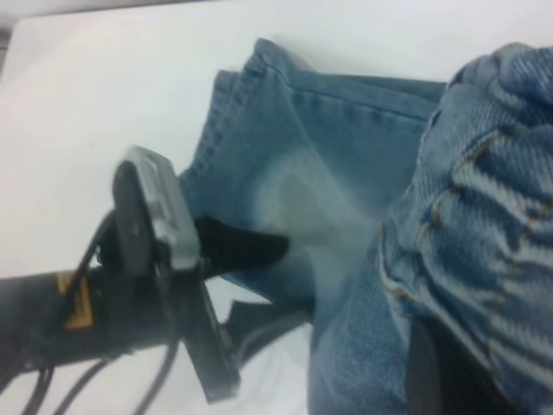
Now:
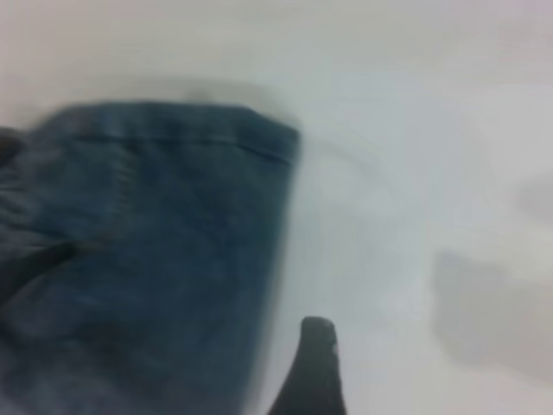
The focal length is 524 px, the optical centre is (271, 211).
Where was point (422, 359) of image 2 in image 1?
out of view
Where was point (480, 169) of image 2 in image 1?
out of view
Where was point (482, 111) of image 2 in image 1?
out of view
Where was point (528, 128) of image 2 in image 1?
out of view
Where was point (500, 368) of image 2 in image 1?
out of view
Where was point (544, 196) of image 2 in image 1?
out of view
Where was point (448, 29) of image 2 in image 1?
out of view
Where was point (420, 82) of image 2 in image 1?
out of view
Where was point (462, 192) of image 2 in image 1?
out of view
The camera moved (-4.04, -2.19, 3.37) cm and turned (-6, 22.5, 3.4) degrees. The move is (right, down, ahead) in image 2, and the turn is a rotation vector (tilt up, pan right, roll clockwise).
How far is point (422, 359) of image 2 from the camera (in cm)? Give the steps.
Match in image 1: out of view, so can't triangulate
Depth by eye ≈ 30.8 cm
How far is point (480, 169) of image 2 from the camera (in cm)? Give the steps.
Match in image 1: out of view, so can't triangulate
Depth by eye ≈ 29.9 cm
